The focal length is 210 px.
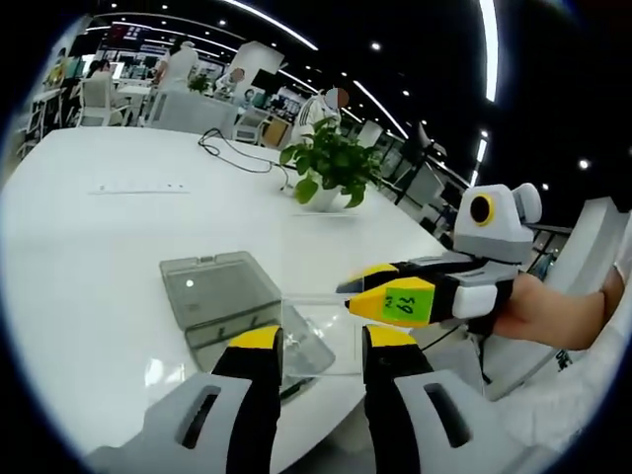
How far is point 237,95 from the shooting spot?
3284 mm

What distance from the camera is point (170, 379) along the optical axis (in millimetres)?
148

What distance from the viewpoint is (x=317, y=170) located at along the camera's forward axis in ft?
2.124

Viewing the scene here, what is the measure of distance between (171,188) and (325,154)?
470mm

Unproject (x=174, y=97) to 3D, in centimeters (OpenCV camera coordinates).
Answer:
(-72.1, -68.8, 66.4)

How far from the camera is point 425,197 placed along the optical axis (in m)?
5.351

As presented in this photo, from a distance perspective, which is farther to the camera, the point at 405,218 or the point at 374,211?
the point at 405,218

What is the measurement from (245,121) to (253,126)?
202 mm

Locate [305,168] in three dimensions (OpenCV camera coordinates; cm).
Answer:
(-4.7, -22.1, 65.5)

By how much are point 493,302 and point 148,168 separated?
736 mm

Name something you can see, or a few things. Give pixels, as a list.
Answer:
- clear divider [316,316]

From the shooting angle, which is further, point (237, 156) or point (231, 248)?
point (237, 156)

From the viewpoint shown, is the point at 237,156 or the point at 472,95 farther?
the point at 472,95

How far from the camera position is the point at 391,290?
106 mm

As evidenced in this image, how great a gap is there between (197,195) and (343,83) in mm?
5663

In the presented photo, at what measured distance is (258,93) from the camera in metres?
3.088

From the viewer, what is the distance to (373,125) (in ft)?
16.969

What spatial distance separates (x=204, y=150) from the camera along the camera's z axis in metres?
0.720
